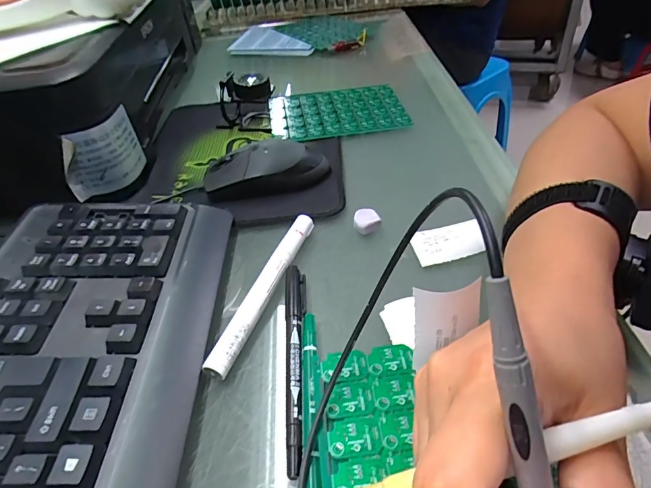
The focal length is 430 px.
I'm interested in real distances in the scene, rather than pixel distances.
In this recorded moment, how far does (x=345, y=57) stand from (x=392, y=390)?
55.3cm

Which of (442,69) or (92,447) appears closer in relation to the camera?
(92,447)

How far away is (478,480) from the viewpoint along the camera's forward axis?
11.9cm

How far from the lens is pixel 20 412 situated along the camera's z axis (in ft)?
0.701

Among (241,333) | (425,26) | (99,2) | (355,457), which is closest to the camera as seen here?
(355,457)

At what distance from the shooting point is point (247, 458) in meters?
0.221

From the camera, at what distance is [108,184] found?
1.268 ft

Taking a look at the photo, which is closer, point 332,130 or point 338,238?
point 338,238

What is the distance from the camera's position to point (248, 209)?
1.229 feet

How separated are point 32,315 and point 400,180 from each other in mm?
302

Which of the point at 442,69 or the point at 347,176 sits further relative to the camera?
the point at 442,69

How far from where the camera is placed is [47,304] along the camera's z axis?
26.6 cm

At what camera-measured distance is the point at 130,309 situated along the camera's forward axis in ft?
0.866

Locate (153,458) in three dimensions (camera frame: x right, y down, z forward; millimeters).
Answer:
(-84, 105, 209)

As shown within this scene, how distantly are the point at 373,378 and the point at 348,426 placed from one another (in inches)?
1.14

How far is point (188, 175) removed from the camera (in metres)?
0.429

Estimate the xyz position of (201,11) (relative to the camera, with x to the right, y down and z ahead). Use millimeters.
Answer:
(-243, -456, 834)

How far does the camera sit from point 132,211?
342 millimetres

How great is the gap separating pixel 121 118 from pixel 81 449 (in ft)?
0.950

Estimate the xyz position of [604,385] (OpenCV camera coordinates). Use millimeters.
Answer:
(94, 48, 144)

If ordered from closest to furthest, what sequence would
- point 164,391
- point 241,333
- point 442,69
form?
point 164,391 < point 241,333 < point 442,69

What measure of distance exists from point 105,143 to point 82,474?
0.879 ft

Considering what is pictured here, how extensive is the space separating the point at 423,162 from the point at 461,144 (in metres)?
0.047
